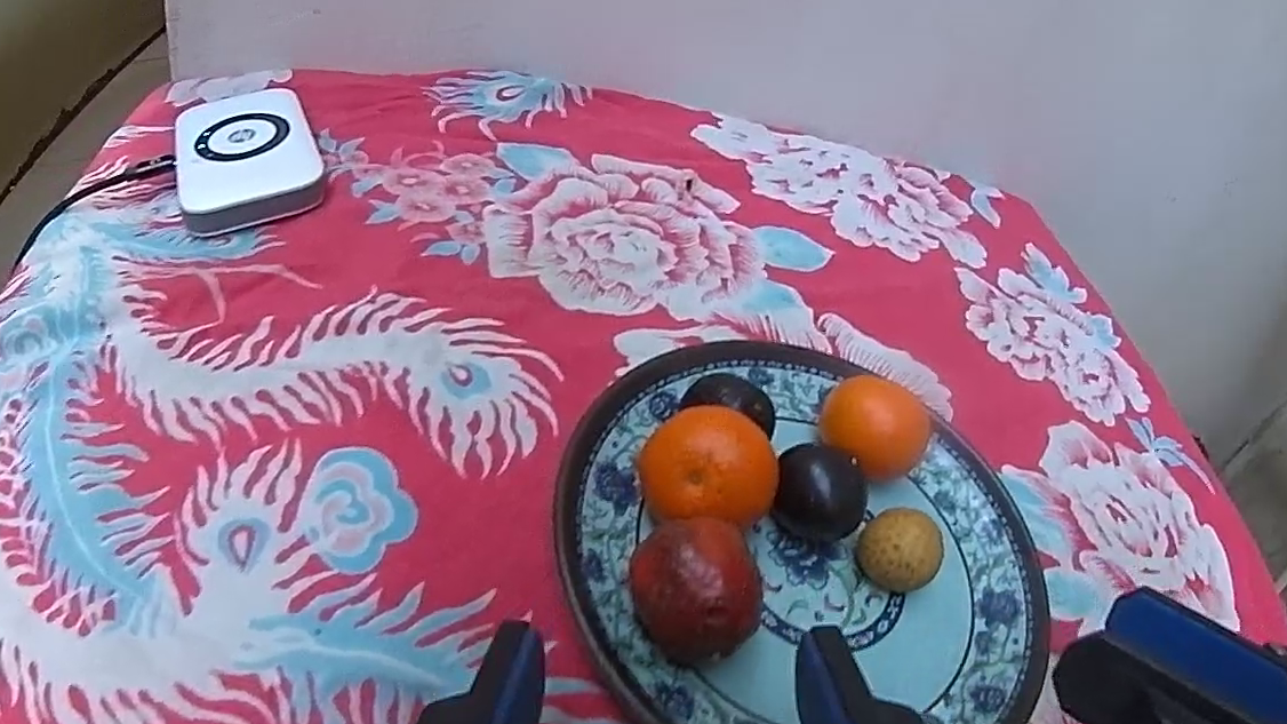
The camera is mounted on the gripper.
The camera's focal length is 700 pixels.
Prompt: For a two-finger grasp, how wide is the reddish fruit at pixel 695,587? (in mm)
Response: 28

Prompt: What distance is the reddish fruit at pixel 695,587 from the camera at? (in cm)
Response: 14.5

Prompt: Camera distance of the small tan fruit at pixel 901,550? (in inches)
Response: 7.0

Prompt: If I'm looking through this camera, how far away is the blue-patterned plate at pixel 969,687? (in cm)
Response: 17.4

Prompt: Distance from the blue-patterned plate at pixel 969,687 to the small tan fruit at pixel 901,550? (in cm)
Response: 4.5

